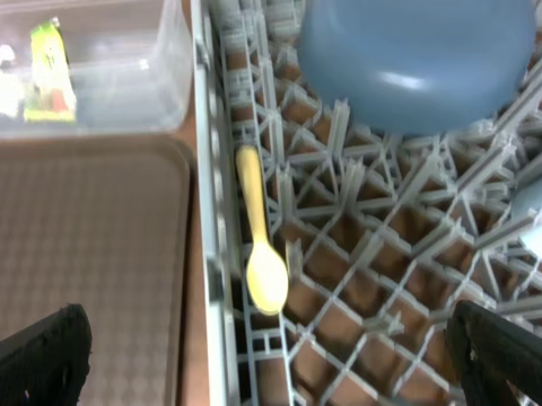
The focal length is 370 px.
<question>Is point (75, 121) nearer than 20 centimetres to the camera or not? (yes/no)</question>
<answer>No.</answer>
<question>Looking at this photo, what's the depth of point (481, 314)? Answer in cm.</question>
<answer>8.5 centimetres.</answer>
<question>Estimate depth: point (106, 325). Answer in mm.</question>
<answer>320 millimetres.</answer>
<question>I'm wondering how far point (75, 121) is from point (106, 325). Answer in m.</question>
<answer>0.210 metres.</answer>
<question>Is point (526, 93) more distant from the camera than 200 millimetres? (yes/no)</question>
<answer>Yes.</answer>
